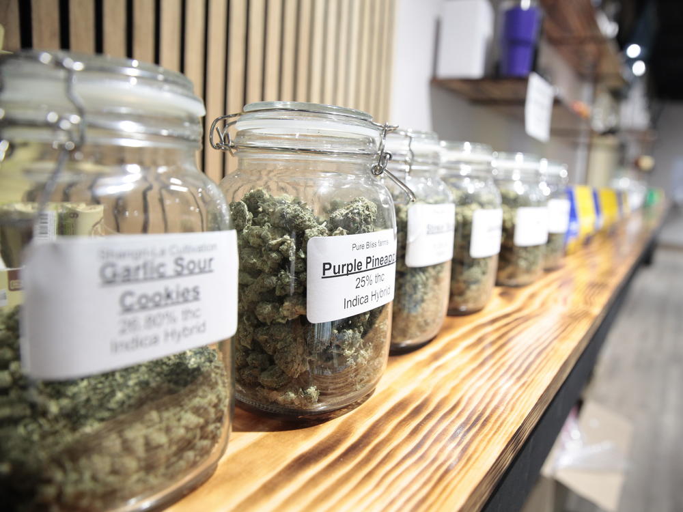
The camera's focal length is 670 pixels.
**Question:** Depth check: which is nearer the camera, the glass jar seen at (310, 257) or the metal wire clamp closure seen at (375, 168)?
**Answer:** glass jar

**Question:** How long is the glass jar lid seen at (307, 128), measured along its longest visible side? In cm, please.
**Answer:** 9.4

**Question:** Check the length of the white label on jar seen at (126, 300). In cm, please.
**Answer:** 10.2

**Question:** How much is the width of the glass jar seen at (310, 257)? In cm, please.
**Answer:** 9.6

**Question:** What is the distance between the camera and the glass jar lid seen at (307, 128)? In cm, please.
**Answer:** 41.0

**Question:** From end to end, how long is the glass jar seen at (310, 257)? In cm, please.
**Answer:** 19.3

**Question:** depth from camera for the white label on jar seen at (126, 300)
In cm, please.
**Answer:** 31.4

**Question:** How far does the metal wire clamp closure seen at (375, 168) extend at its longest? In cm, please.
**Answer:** 14.7

